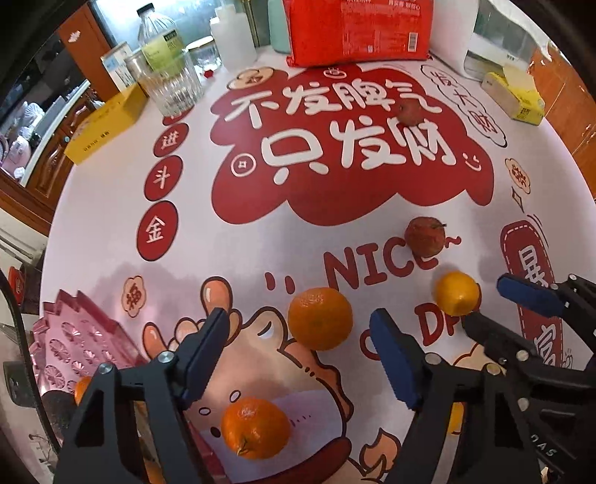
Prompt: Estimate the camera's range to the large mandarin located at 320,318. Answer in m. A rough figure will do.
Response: 0.13 metres

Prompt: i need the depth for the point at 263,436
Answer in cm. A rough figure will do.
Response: 10 centimetres

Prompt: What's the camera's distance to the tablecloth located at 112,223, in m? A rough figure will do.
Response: 0.21 metres

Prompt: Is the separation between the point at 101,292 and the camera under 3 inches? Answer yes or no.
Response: no

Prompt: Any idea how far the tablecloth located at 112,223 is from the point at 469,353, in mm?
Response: 389 millimetres

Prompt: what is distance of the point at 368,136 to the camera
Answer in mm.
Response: 210 millimetres

